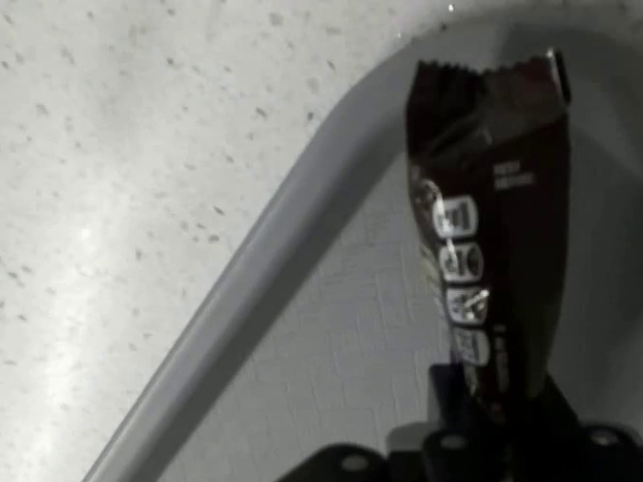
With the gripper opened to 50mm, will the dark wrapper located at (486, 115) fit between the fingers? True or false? true
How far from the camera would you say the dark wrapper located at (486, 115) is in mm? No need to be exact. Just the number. 121
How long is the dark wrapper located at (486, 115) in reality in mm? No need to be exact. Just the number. 67
